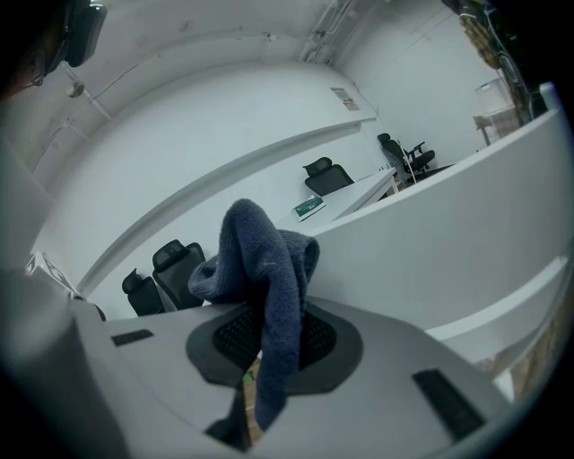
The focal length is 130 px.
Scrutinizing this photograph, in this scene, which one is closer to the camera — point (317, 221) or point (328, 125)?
point (317, 221)

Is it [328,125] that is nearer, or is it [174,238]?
[174,238]

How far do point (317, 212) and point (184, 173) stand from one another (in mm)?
1163

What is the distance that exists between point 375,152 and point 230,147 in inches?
86.02

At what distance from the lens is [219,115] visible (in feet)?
3.502

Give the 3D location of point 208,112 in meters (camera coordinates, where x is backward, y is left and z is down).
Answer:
(-1.031, 0.763, -1.202)

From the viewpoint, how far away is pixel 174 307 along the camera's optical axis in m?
0.984

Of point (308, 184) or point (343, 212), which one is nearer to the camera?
point (343, 212)

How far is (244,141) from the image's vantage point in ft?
3.757

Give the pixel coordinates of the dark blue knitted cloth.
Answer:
(265, 270)

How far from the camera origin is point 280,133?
1250 mm

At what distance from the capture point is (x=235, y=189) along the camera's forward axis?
1.245 metres

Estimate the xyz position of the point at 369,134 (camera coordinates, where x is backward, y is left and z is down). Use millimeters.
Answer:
(-1812, -1483, -1618)

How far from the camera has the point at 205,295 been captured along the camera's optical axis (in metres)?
0.082

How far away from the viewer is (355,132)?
173.8 centimetres

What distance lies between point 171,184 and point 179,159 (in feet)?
0.803

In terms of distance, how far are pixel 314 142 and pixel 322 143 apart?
0.124 m

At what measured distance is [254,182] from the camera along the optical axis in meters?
1.298
